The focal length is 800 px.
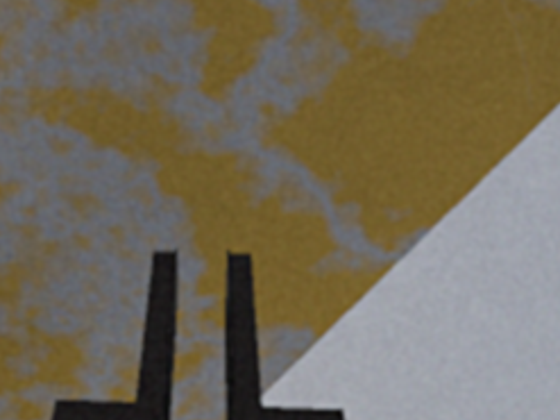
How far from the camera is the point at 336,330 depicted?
1.32m

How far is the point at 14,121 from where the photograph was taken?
24.7 cm

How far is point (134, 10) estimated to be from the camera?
0.23 metres

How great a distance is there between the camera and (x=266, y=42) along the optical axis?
23.9cm

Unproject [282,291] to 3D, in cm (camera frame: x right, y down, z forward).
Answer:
(0.0, 2.8, 28.6)

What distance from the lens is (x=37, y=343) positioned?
0.961 ft

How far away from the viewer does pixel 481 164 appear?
10.43 inches

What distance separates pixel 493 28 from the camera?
241 millimetres

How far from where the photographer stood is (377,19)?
238mm

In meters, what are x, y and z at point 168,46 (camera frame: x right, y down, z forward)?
(-0.034, -0.050, 0.237)

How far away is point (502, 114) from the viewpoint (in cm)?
25.6
